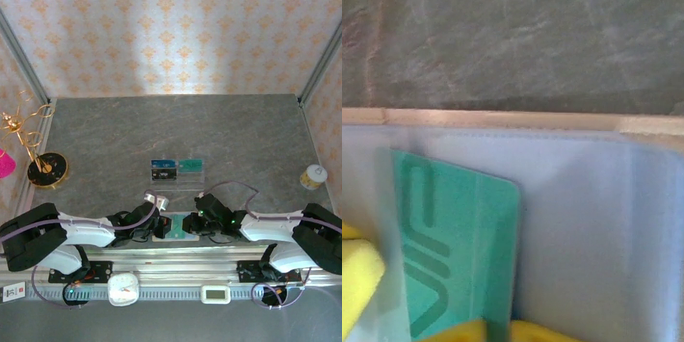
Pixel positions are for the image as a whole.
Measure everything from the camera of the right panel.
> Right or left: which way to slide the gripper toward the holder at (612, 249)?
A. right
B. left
A.
